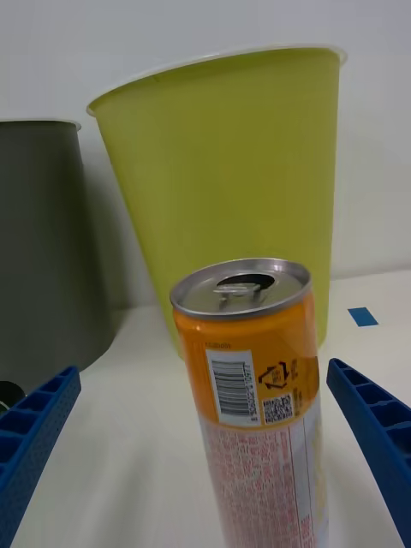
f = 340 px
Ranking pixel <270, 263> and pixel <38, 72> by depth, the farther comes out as pixel <38, 72>.
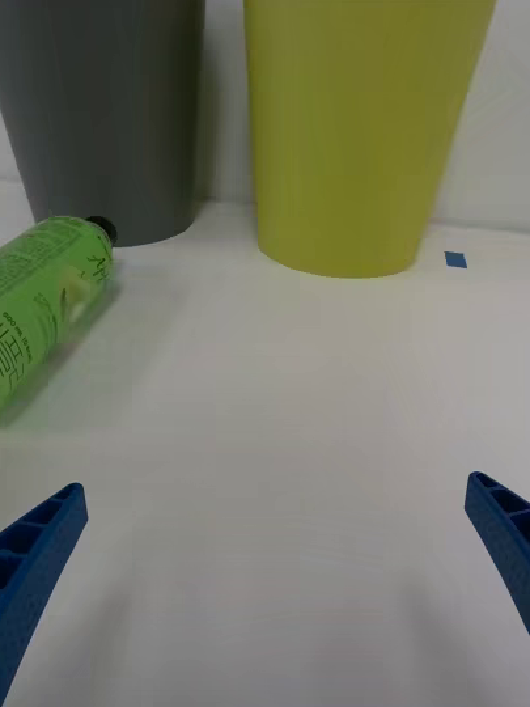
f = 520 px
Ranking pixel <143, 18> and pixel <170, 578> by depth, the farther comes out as pixel <143, 18>.
